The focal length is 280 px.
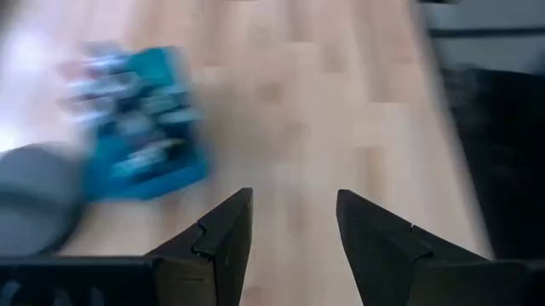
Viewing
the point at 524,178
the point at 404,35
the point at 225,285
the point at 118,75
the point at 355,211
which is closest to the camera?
the point at 225,285

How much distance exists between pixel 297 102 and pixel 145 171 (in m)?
0.226

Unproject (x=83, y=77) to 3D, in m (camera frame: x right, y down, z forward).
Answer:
(-0.213, -0.087, 0.304)

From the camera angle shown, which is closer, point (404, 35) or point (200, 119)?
point (200, 119)

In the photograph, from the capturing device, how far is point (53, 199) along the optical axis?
325 mm

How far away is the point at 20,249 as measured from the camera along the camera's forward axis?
0.303m

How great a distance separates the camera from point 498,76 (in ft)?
1.402

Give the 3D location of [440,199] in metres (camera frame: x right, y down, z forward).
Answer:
(0.215, 0.056, 0.353)

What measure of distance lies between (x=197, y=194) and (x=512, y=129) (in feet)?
1.480

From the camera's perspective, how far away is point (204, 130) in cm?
39.0

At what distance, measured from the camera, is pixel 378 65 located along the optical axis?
434 millimetres

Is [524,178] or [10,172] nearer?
[10,172]

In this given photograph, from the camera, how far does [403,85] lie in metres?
0.420

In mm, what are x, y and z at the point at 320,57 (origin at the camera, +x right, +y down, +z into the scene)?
(74, -158, 440)

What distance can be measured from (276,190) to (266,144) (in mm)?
68

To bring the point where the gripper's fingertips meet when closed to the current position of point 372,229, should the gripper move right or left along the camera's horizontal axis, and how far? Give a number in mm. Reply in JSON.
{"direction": "right", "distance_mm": 18}

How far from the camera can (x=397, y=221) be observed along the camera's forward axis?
3.09 inches

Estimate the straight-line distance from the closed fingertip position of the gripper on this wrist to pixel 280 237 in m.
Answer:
0.239

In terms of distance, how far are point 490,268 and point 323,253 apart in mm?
303

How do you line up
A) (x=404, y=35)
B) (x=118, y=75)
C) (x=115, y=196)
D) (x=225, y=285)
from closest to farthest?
(x=225, y=285) → (x=115, y=196) → (x=118, y=75) → (x=404, y=35)

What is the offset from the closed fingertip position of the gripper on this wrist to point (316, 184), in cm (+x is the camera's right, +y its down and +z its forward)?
(4.4, 1.8, 25.1)

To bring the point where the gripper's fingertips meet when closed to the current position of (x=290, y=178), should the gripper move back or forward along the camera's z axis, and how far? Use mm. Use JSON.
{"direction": "forward", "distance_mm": 254}

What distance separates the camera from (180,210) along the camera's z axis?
1.138 ft

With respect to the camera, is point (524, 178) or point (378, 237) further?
point (524, 178)

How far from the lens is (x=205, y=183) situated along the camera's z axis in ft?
1.182

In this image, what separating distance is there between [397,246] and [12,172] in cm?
44.3
